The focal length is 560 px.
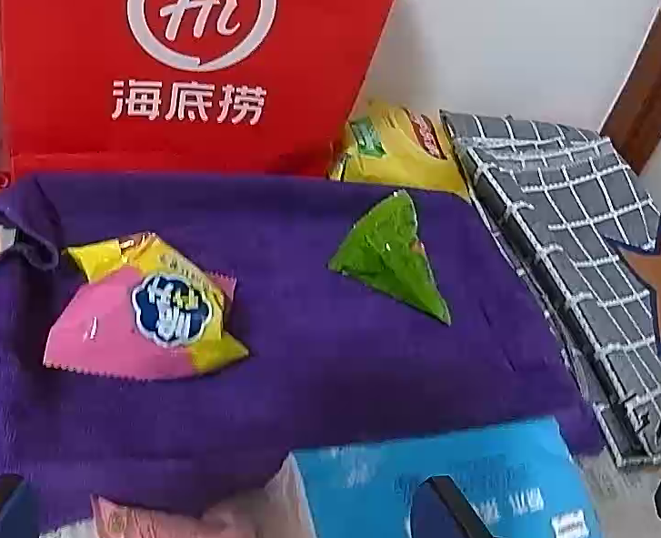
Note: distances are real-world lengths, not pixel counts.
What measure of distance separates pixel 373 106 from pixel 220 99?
0.597 ft

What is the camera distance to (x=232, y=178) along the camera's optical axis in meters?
0.369

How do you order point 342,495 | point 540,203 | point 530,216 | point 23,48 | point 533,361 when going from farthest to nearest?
point 540,203, point 530,216, point 533,361, point 23,48, point 342,495

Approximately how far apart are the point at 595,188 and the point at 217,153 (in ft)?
1.251

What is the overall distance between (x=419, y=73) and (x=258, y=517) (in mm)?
432

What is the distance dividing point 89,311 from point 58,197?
0.427 feet

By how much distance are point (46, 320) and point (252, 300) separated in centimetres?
12.4

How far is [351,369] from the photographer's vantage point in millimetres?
327

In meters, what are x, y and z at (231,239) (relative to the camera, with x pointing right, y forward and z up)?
(-0.066, 0.372, 0.020)

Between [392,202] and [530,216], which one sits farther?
[530,216]

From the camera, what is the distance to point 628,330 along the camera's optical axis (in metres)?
0.421

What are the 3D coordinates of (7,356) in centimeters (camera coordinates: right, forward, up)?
(-14.4, 21.9, -3.7)

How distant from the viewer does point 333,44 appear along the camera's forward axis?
328 millimetres

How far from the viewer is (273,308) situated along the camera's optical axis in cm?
34.2

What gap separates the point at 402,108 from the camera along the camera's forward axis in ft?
1.633

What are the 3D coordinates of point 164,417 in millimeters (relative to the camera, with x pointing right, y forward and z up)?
(-82, 264, -74)

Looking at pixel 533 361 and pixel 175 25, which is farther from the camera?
pixel 533 361

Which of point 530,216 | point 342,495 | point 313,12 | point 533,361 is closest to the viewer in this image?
point 342,495

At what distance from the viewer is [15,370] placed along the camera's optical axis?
0.217 m

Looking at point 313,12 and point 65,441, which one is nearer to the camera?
point 65,441

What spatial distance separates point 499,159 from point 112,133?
0.339m

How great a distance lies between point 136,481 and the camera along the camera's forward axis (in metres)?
0.210

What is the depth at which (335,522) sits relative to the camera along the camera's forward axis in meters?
0.200
